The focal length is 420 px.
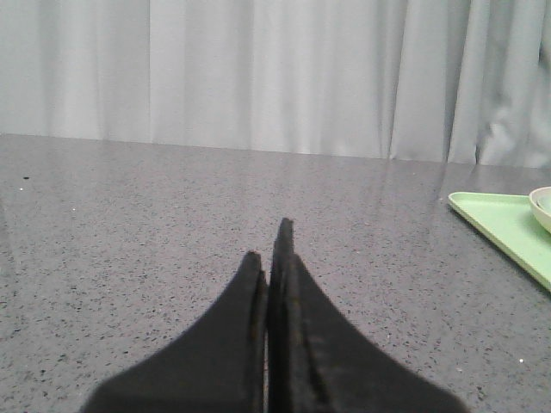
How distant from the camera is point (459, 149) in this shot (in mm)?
781

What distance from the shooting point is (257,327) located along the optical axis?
84 millimetres

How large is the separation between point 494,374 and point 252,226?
0.821 feet

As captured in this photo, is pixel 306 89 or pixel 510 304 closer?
pixel 510 304

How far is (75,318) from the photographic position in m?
0.27

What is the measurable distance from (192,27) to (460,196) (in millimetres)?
497

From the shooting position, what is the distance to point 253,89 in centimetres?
74.4

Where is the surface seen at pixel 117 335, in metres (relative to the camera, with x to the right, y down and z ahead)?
(-0.097, 0.091, 0.261)

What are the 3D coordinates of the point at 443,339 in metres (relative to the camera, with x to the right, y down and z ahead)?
(0.110, 0.100, 0.279)

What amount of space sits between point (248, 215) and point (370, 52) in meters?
0.42

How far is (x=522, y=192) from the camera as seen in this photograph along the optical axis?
630mm

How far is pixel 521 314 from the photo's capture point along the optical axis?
0.31 metres

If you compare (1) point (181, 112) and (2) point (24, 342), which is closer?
(2) point (24, 342)

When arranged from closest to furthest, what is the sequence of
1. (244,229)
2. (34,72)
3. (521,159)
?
(244,229) → (34,72) → (521,159)

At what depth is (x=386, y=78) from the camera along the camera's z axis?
0.74 metres

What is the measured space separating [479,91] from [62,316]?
2.398ft

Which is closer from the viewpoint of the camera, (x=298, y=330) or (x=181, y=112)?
(x=298, y=330)

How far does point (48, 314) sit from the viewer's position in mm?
276

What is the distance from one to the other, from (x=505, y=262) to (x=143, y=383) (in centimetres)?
41.3

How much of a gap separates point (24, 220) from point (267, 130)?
441mm

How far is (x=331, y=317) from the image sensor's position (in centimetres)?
8.0

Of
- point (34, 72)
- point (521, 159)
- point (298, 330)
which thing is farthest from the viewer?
point (521, 159)

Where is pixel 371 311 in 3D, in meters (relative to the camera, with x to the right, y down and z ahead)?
(0.068, 0.089, 0.304)
